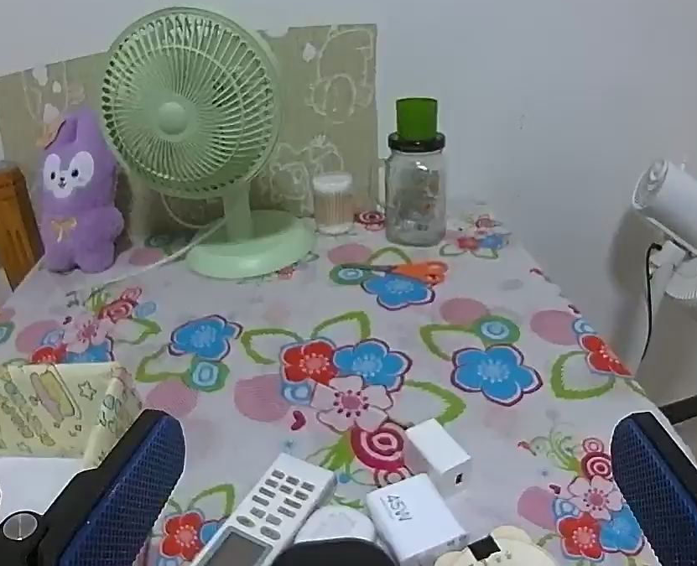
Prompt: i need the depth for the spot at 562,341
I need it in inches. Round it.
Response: It's roughly 19 inches from the lens.

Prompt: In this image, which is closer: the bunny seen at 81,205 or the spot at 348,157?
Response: The closer one is the bunny seen at 81,205.

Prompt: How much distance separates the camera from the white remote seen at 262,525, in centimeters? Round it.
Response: I'd estimate 30 centimeters.

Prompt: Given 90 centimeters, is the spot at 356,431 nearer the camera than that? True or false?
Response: True

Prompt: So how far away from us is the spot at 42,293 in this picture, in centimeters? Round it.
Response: Roughly 61 centimeters.

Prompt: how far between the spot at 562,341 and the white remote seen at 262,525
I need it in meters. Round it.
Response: Estimated: 0.33 meters.

